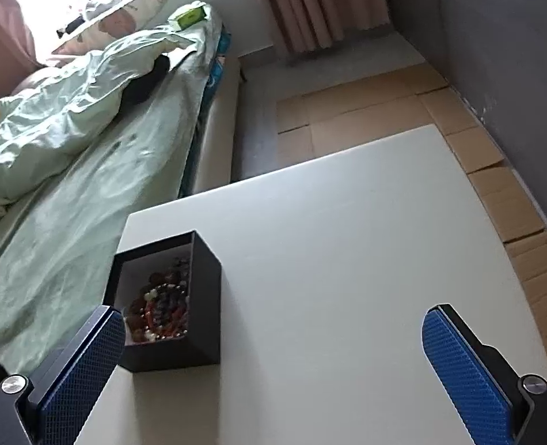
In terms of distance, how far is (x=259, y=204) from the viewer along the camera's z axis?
409mm

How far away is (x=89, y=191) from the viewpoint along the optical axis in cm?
60.8

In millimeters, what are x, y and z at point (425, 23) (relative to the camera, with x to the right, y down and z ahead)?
(587, -753, 1114)

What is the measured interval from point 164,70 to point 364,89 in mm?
792

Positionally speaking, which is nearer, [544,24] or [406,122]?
[544,24]

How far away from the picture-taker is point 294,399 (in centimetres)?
25.2

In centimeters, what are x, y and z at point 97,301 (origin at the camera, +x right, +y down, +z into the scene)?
(-22.6, 10.4, 41.1)

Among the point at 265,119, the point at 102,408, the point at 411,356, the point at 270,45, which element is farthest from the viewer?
the point at 270,45

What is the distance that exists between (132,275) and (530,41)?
824 mm

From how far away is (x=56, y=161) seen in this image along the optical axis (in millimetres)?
726

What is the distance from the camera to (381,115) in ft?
3.791

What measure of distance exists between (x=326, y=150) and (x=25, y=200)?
0.918 metres

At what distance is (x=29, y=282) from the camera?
1.584ft

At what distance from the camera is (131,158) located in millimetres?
636

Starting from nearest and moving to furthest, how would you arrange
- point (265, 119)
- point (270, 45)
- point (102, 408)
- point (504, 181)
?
point (102, 408)
point (504, 181)
point (265, 119)
point (270, 45)

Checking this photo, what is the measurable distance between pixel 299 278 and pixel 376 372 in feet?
0.380

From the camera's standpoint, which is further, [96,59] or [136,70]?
[96,59]

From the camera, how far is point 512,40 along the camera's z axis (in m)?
0.591

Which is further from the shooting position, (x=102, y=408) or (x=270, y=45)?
(x=270, y=45)

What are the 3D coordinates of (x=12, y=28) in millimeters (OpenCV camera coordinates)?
(-1406, -1023, 1305)

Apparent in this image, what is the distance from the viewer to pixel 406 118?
1098 millimetres

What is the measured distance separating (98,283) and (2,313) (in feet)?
0.787

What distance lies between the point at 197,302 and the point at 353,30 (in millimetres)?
1699
